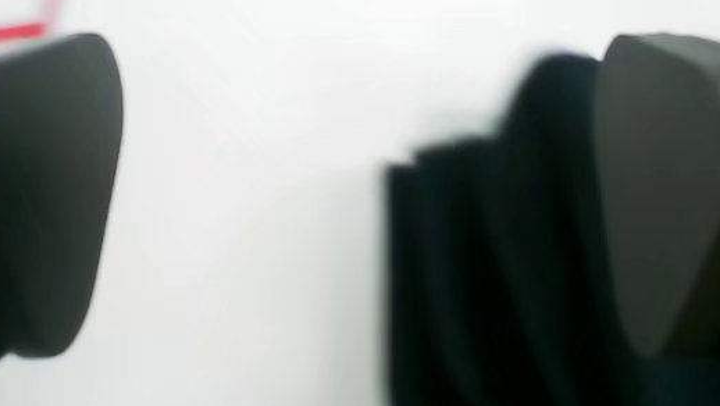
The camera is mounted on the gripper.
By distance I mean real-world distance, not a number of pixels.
Straight-line distance, the spot at pixel (563, 6) to the spot at pixel (191, 128): 12.5 cm.
From the viewpoint of this photo, the spot at pixel (191, 128) is 24.9 cm away.
The 3D distance between the spot at pixel (374, 221) and the spot at pixel (508, 232) comes to 3.9 cm.
The estimated depth of the spot at pixel (216, 4) from the camera is 26.0 cm.
